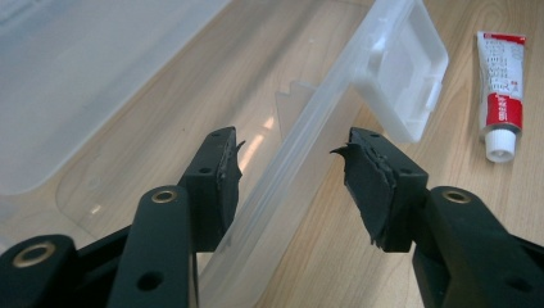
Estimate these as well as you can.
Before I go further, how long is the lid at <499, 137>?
20 mm
